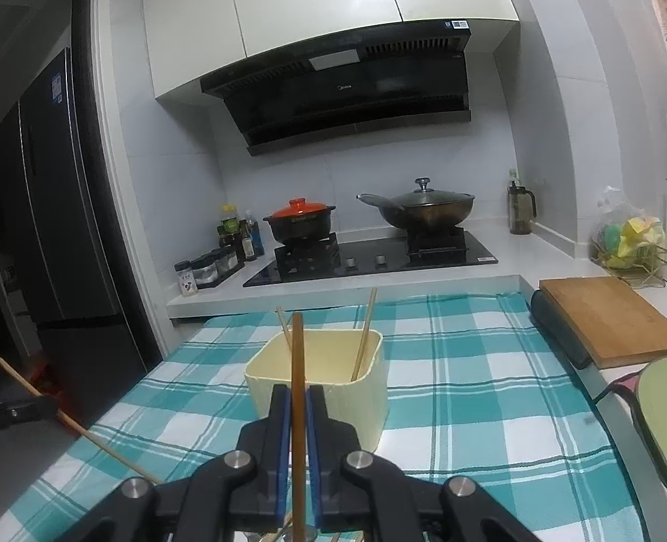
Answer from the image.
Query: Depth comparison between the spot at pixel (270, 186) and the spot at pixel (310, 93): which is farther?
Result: spot at pixel (270, 186)
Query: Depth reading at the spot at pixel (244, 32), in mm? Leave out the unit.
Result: 839
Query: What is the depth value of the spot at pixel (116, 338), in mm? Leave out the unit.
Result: 974
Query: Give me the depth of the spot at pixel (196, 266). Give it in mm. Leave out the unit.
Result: 1023
